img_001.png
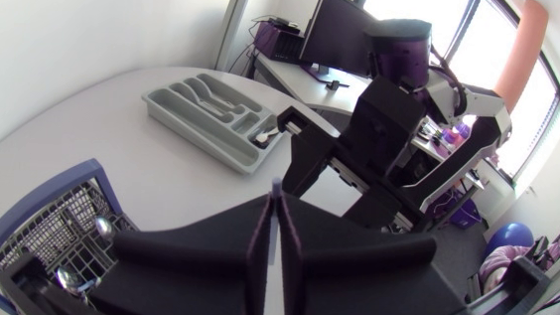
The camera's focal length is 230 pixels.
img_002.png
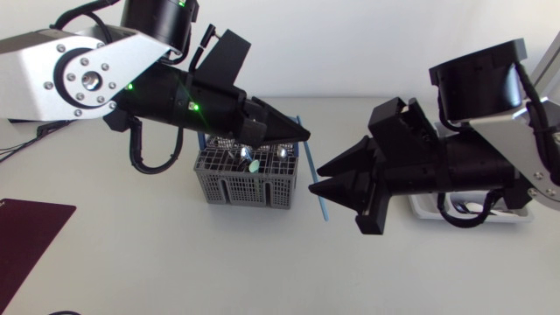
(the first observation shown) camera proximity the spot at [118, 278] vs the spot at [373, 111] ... spot at [118, 278]
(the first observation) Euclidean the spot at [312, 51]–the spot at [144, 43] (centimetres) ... 87.6
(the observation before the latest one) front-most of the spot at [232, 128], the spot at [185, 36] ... spot at [232, 128]
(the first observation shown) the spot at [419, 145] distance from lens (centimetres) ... 122.8
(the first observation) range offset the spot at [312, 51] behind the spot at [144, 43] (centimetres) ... 48.3
